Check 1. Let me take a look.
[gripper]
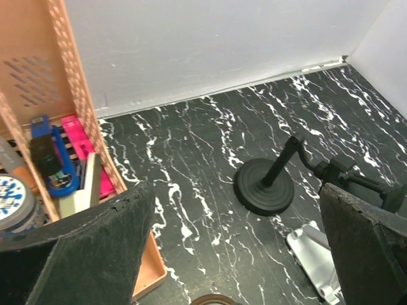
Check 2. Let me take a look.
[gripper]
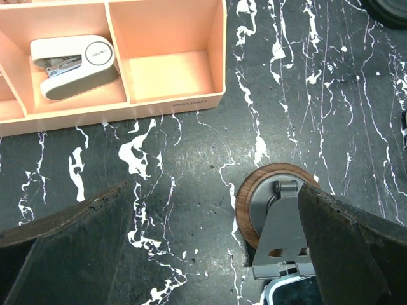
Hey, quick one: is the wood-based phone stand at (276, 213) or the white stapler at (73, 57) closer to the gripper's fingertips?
the wood-based phone stand
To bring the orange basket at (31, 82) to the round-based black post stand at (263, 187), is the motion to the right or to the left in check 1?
right
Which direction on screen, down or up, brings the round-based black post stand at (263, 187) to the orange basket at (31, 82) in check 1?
up
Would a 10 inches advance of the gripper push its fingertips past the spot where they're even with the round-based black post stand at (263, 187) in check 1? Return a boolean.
true
